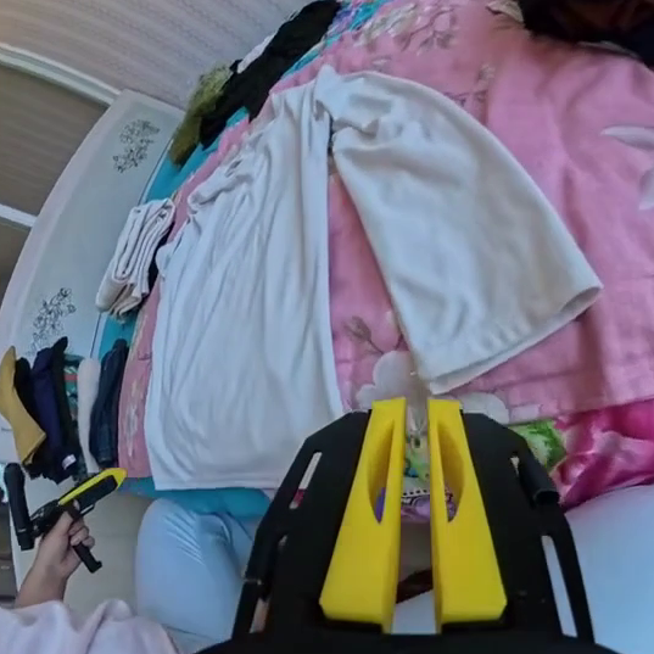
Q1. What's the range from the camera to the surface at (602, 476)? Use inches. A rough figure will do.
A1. 7

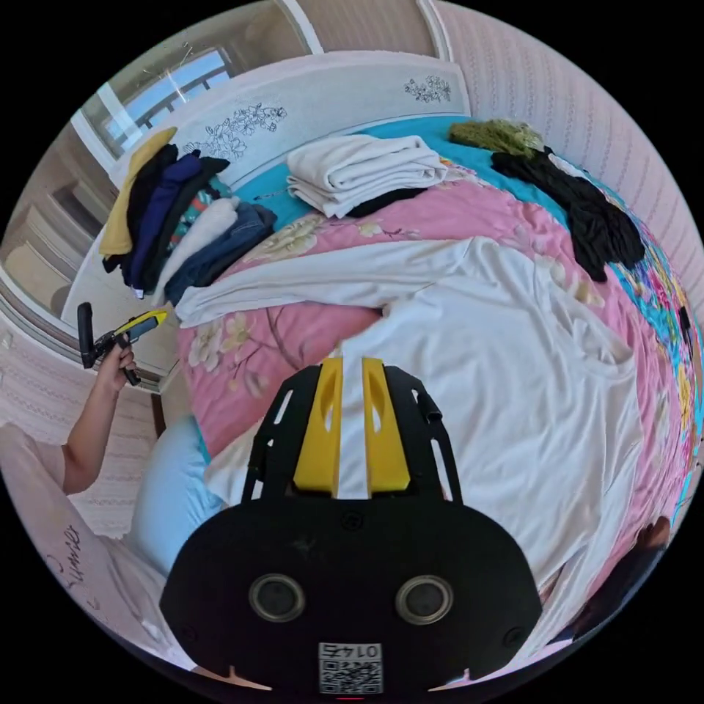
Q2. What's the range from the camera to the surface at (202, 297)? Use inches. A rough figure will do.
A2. 17

